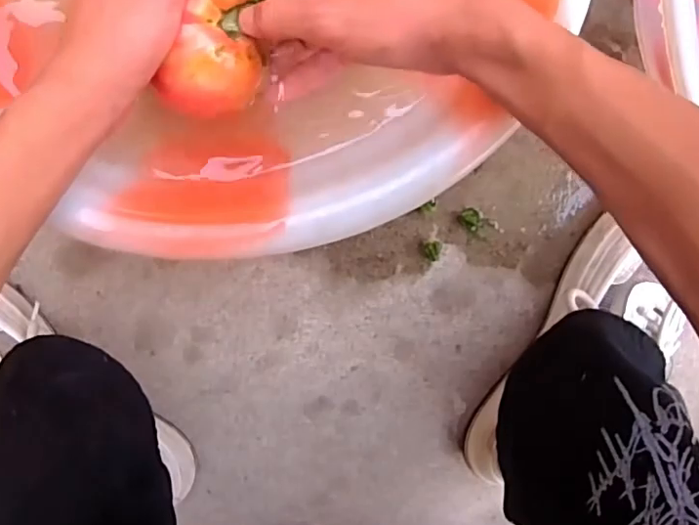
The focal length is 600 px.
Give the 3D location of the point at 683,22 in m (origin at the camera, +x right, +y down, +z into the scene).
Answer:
(0.190, -0.131, 0.279)

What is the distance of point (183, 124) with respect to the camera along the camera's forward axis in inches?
12.59

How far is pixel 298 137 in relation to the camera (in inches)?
13.06

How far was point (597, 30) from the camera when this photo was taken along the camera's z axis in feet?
1.308

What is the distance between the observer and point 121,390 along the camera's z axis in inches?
12.43

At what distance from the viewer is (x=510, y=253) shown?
44.3cm

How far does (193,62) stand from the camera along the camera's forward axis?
10.93 inches

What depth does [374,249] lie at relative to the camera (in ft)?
1.399

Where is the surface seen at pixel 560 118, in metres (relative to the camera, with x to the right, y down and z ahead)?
(0.087, -0.058, 0.230)

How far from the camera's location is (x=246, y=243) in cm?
28.8

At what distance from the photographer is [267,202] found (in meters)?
0.300
